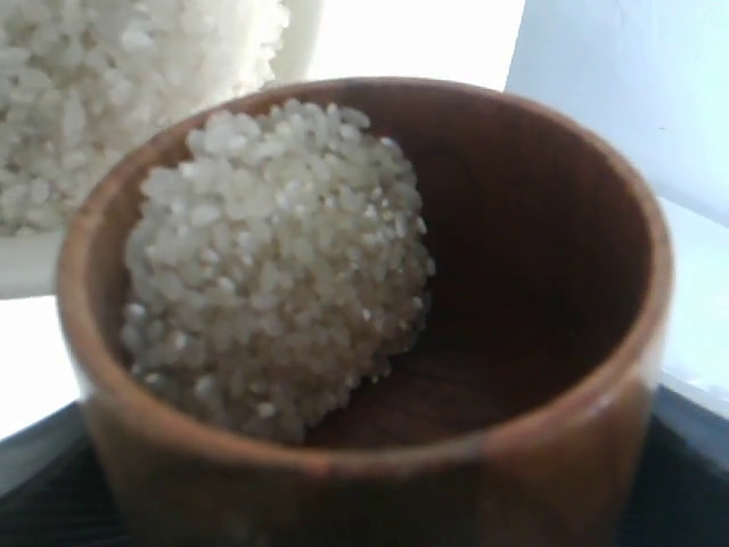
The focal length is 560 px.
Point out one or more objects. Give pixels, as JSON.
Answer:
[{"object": "wooden cup", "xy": [376, 467]}]

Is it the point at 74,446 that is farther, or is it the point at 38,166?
the point at 38,166

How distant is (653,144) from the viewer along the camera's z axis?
1.608 feet

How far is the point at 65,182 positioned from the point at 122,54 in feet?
0.10

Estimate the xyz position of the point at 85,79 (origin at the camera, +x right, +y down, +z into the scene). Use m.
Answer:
(-0.055, -0.034, 0.112)

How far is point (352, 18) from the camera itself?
0.759ft

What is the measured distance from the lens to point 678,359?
50.7cm

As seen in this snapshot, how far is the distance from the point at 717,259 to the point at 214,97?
481 mm

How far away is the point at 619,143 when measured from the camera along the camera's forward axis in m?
0.51

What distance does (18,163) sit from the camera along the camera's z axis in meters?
0.11

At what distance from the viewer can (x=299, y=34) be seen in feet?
0.48

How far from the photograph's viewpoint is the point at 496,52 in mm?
343

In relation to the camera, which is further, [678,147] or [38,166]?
[678,147]

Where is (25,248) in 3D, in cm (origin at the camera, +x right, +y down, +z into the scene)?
(-6.8, 0.0, 11.4)

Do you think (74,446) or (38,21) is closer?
(74,446)

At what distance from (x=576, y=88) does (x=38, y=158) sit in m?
0.49

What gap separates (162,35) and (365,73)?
14.4cm

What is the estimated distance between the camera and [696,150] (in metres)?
0.47
